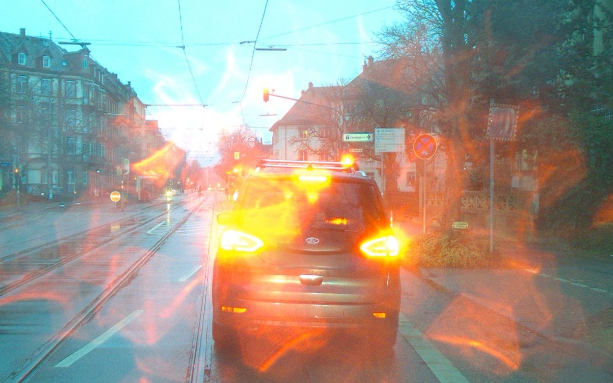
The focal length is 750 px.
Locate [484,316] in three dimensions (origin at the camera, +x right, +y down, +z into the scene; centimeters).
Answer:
(236, 158, 1003)

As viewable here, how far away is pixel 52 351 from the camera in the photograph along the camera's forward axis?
7064mm

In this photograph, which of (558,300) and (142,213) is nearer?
(558,300)

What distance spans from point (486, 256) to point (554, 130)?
4.16 m

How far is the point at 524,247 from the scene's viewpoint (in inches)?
784

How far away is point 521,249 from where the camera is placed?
1930 cm

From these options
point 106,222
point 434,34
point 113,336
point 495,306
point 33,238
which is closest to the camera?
point 113,336

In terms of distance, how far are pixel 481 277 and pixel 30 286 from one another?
26.6 ft

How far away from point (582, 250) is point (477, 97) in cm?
508

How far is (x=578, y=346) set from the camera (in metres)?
7.99

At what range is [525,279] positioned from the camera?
13.6 m

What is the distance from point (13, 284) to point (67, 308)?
9.80 ft

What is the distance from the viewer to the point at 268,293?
6.60 m

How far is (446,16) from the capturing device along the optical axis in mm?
15697

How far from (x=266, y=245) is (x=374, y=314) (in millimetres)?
1133

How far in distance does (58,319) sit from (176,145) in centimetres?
4035

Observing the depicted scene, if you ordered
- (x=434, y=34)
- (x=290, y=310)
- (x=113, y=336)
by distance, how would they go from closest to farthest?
(x=290, y=310) < (x=113, y=336) < (x=434, y=34)

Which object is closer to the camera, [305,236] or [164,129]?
[305,236]

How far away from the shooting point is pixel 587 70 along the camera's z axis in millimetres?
20970

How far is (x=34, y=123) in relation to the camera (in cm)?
6264

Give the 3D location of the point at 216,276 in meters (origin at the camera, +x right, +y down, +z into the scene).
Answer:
(-0.81, 0.72, 6.66)

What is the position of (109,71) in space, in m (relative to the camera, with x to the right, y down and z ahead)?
(-12.59, -7.33, 47.41)

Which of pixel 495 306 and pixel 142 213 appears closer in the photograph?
pixel 495 306
